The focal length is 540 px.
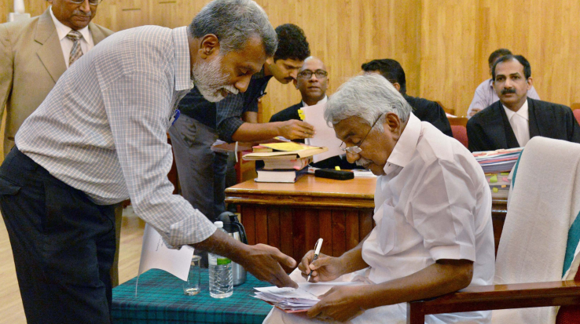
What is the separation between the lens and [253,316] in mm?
1683

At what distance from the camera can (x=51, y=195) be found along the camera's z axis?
4.52 feet

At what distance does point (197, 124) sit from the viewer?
3.10 m

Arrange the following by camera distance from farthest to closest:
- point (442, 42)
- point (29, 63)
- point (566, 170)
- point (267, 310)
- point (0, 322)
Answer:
point (442, 42)
point (0, 322)
point (29, 63)
point (267, 310)
point (566, 170)

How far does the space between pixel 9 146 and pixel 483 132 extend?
2510 millimetres

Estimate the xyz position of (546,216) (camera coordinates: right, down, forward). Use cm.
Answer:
(70, 15, 144)

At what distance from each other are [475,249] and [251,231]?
1.37 metres

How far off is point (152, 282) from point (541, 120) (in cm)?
240

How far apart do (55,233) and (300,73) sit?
2183 millimetres

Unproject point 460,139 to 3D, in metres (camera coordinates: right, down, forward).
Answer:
(1.30, -0.17, 4.06)

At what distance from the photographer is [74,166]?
1365 millimetres

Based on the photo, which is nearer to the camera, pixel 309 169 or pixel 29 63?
pixel 29 63

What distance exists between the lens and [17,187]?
4.58 feet

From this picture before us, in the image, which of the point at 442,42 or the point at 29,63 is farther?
the point at 442,42

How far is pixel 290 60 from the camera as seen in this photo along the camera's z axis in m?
2.79

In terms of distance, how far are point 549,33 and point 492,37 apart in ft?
1.97

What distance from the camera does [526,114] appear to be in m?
3.20

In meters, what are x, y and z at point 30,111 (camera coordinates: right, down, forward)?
(-1.07, -0.21, 2.23)

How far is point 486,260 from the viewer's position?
1.42m

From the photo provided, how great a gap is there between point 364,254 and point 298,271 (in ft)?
0.95

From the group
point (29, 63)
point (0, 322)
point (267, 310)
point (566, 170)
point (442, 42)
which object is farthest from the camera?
point (442, 42)

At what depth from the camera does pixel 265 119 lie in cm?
665

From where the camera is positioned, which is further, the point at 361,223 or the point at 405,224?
the point at 361,223
